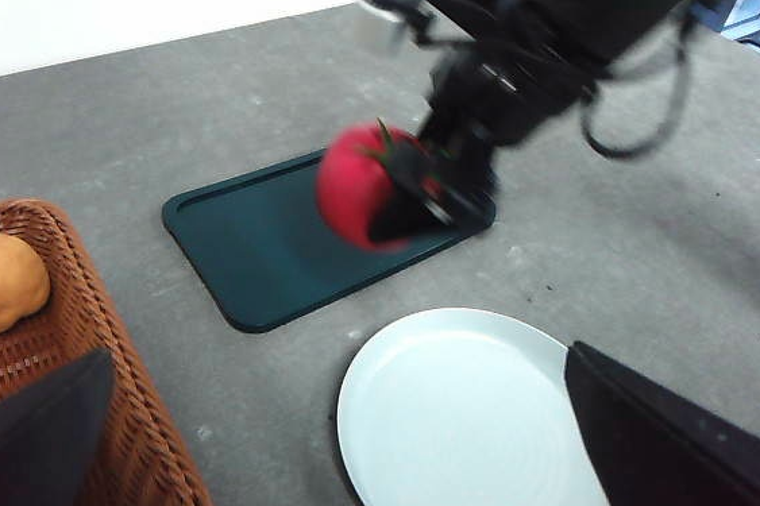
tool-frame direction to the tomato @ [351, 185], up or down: down
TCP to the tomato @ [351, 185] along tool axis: 0.271 meters
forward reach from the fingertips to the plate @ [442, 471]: 0.193 meters
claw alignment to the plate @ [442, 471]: 0.060 meters right and 0.208 meters down
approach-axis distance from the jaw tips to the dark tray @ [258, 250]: 0.355 meters
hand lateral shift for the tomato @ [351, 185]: 0.005 meters right
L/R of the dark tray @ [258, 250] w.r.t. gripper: left
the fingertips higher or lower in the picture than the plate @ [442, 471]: higher
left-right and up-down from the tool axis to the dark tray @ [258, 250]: 0.070 meters left and 0.132 meters down
